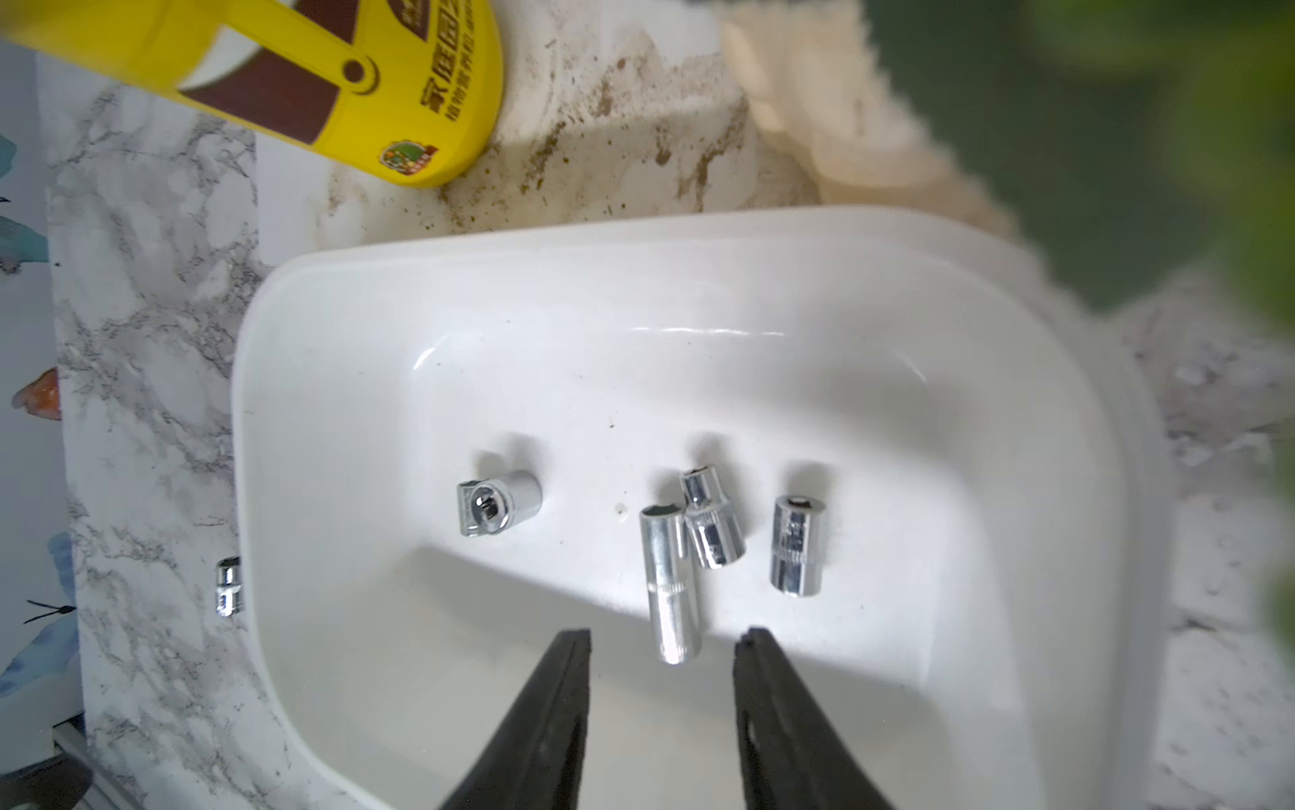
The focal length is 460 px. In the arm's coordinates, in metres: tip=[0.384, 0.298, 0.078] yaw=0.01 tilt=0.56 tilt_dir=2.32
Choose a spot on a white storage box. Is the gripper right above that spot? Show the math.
White storage box: at (245, 394)
Where the gripper would land: (718, 561)
Error right in the image ≈ -0.155 m
Error up in the image ≈ 0.049 m
Image right, in the arm's axes = (cos(yaw), sin(yaw)) = (cos(0.01), sin(0.01)) = (1.000, 0.010)
Image up, in the arm's axes = (-sin(yaw), cos(yaw)) = (-0.010, 1.000)
Move = error right × image right + error up × image up = -0.155 × (1.000, 0.010) + 0.049 × (-0.010, 1.000) = (-0.155, 0.047) m
Target = tip + move = (0.384, 0.298) + (-0.155, 0.047) = (0.229, 0.345) m
Distance to move = √((-0.155)² + 0.047²) = 0.162 m
Lined up (within 0.02 m)? 0.162 ≥ 0.02, so no
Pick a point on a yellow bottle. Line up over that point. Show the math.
Yellow bottle: at (315, 77)
Where the gripper would land: (718, 561)
Error right in the image ≈ -0.090 m
Error up in the image ≈ 0.126 m
Image right, in the arm's axes = (cos(yaw), sin(yaw)) = (cos(0.01), sin(0.01)) = (1.000, 0.010)
Image up, in the arm's axes = (-sin(yaw), cos(yaw)) = (-0.010, 1.000)
Move = error right × image right + error up × image up = -0.090 × (1.000, 0.010) + 0.126 × (-0.010, 1.000) = (-0.091, 0.125) m
Target = tip + move = (0.384, 0.298) + (-0.091, 0.125) = (0.293, 0.423) m
Distance to move = √((-0.091)² + 0.125²) = 0.155 m
Lined up to begin with (within 0.02 m)? 0.155 ≥ 0.02, so no
